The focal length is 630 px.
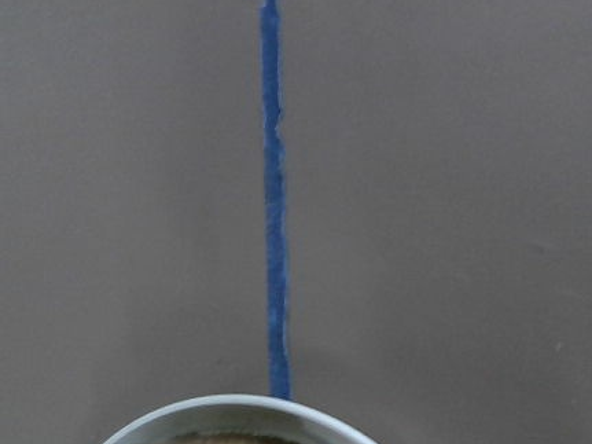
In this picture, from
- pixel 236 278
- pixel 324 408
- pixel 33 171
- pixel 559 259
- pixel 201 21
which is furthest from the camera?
pixel 33 171

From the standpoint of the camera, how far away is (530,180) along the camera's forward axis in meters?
0.248

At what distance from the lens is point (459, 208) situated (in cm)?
25.6

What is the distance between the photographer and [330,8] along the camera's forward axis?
0.286 m

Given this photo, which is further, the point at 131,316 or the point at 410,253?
the point at 131,316

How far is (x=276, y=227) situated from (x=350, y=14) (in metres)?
0.099

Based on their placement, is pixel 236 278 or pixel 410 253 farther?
pixel 236 278

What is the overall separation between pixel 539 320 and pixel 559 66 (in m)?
0.100

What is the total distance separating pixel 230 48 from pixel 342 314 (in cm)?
13.4

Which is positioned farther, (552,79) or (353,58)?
(353,58)

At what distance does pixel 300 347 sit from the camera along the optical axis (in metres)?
0.270

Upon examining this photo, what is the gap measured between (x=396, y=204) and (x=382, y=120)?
0.037m

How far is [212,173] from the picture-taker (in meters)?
0.295

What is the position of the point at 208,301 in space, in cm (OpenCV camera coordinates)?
(-4.0, 3.6, 28.8)

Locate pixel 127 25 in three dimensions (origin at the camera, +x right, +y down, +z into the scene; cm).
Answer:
(-8.3, -9.7, 32.2)

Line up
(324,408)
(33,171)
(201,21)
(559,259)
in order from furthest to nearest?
(33,171)
(201,21)
(324,408)
(559,259)

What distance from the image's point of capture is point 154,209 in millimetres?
303

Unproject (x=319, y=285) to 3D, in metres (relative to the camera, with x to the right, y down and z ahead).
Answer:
(0.010, 0.027, 0.271)

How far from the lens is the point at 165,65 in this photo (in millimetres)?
311

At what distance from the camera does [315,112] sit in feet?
0.927

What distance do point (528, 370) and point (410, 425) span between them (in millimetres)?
51

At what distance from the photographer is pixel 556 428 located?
0.234 m

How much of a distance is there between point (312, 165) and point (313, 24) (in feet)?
0.210
